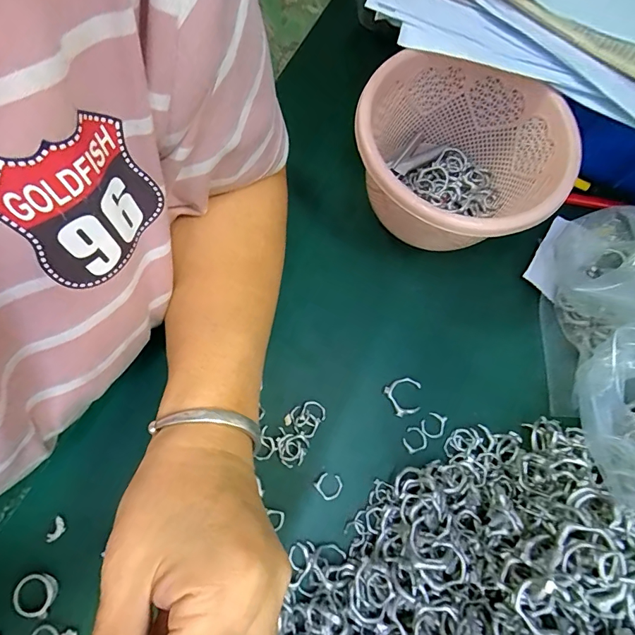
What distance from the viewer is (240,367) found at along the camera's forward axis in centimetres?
20.9

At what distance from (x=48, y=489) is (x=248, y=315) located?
0.18 m

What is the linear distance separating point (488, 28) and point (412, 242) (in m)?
0.16

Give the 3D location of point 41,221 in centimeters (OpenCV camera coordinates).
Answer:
(-9.7, -3.4, 14.5)

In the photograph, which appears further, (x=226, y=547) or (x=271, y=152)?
(x=271, y=152)

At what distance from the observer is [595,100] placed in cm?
27.8

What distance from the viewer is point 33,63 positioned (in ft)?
0.38

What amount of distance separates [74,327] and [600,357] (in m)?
0.30

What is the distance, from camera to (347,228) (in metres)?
0.36

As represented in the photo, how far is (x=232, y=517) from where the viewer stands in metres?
0.15

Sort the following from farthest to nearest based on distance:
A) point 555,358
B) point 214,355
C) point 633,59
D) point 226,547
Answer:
point 555,358 → point 633,59 → point 214,355 → point 226,547

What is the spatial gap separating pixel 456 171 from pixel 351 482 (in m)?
0.26

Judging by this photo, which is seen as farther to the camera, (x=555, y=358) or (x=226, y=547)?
(x=555, y=358)

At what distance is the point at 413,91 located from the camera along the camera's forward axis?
31.7 cm

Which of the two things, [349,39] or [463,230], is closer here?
[463,230]

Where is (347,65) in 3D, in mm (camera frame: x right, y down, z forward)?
(34, -287, 470)

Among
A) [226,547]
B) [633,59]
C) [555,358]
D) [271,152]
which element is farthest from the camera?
[555,358]

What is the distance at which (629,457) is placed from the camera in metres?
0.23

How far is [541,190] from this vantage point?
0.30 metres

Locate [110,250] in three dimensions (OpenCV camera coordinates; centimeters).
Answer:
(-8.6, -2.8, 17.1)

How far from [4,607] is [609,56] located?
20.45 inches

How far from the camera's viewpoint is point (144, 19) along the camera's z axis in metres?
0.13

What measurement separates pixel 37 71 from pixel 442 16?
281 mm
